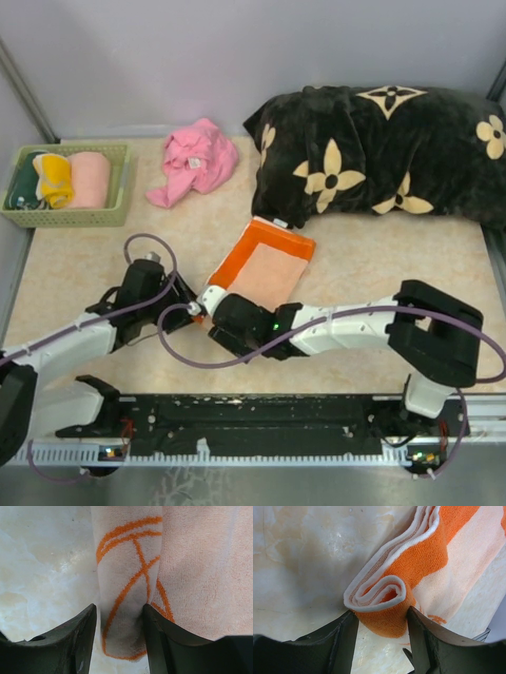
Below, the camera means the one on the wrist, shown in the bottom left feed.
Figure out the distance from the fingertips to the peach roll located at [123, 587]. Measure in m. 0.028 metres
